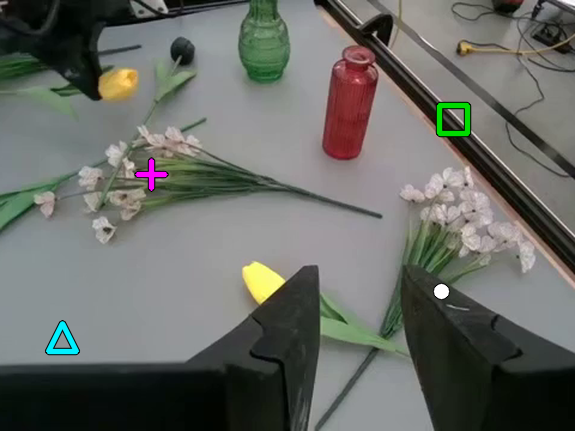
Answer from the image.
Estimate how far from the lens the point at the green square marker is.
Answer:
534 millimeters
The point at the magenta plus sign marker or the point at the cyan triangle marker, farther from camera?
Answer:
the point at the magenta plus sign marker
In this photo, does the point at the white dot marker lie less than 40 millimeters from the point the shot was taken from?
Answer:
no
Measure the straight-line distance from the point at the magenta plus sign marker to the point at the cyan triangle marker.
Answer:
186 millimeters
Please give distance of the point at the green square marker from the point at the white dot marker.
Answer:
518 millimeters
